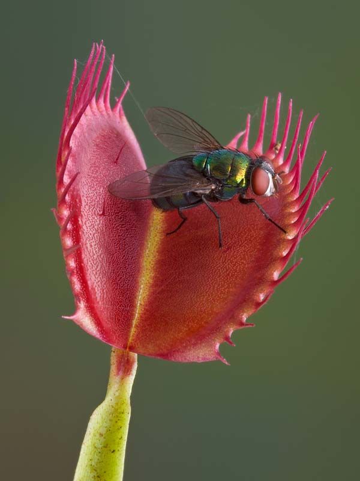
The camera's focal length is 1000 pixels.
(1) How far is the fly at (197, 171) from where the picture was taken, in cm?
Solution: ~6.4 centimetres.
